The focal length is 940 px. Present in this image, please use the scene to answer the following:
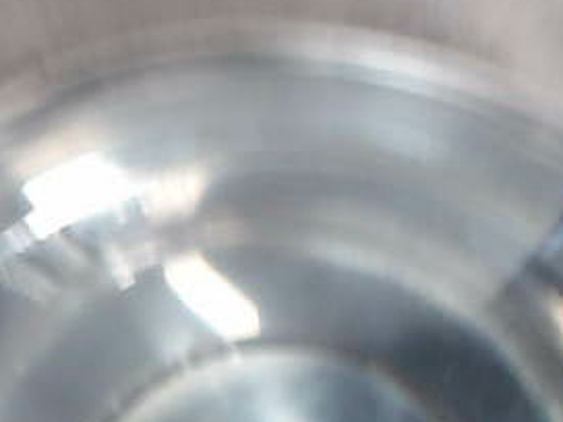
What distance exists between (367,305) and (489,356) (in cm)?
4.0

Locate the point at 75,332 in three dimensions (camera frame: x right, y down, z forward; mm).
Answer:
(-55, 33, 253)

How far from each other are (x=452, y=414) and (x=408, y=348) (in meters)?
0.026

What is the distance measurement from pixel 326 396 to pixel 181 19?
0.148m

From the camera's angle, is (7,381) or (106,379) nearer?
(7,381)

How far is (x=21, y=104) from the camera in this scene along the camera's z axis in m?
0.196

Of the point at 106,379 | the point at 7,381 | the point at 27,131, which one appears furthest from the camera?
the point at 106,379

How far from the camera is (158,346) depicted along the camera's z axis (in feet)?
0.926

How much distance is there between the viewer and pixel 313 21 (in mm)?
352

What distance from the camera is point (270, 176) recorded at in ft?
0.697

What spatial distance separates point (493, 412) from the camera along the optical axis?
285mm

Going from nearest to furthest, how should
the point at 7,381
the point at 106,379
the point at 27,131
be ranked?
the point at 27,131 < the point at 7,381 < the point at 106,379

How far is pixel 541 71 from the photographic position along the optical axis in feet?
1.147

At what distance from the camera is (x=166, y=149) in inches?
7.88

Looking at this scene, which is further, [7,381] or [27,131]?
[7,381]

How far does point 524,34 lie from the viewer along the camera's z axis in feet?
1.155

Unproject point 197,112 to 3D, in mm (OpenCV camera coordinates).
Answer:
(-17, -20, 197)

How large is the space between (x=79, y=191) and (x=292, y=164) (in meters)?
0.045

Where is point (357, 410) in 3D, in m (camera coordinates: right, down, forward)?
(0.024, 0.063, 0.292)

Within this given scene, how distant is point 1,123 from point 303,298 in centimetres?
11.9

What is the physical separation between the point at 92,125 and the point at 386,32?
0.181 meters

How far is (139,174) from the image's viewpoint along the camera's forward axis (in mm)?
202
